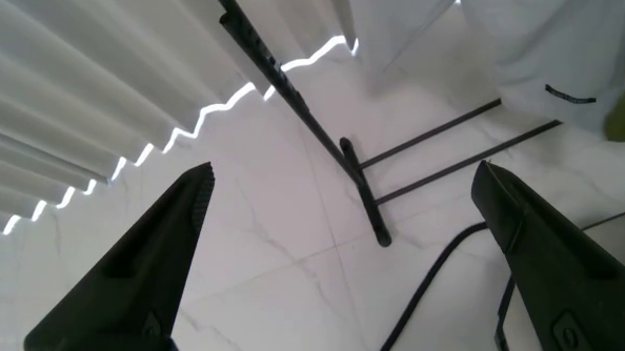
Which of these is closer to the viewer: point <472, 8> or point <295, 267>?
point <472, 8>
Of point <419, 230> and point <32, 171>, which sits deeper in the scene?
point <32, 171>
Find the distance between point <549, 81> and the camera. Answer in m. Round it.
0.73
